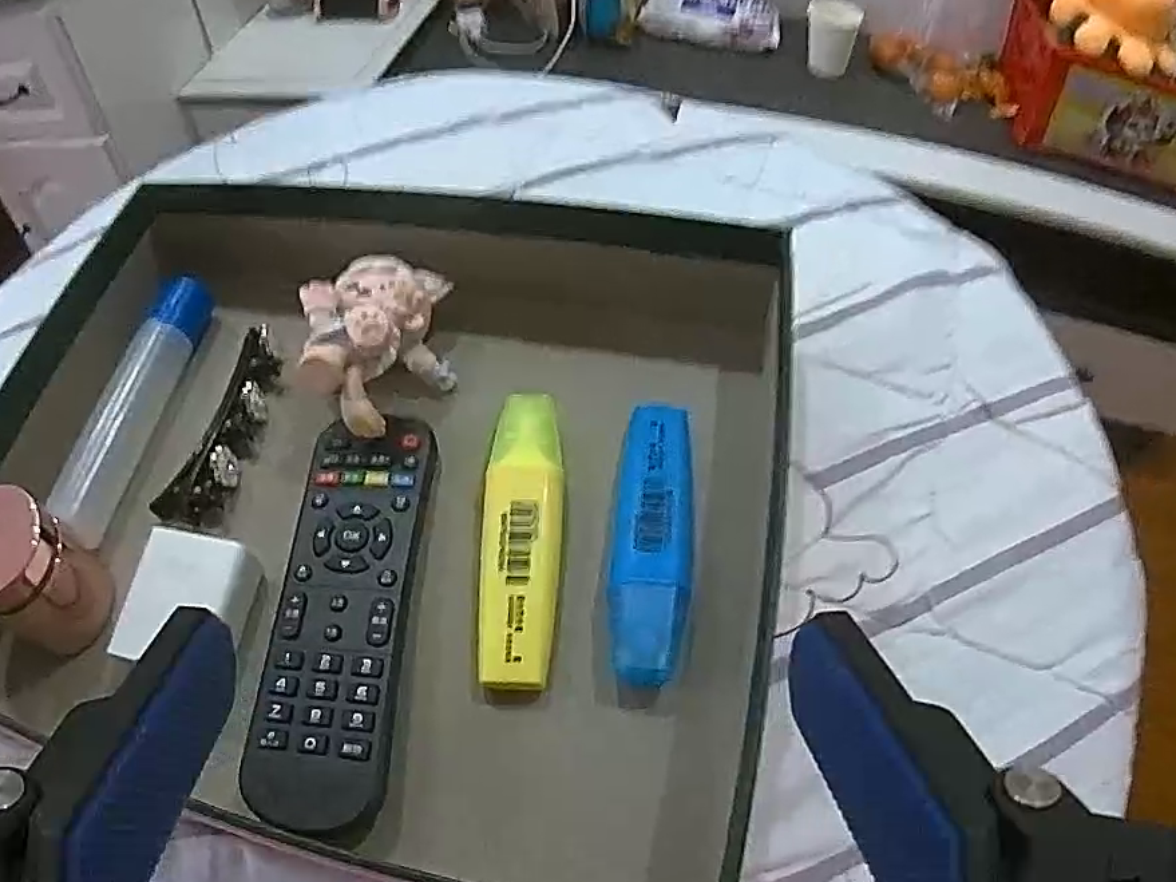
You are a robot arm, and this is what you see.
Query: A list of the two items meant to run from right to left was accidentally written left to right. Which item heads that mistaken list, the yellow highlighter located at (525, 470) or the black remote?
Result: The black remote
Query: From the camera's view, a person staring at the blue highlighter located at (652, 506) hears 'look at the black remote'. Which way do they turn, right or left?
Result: Left
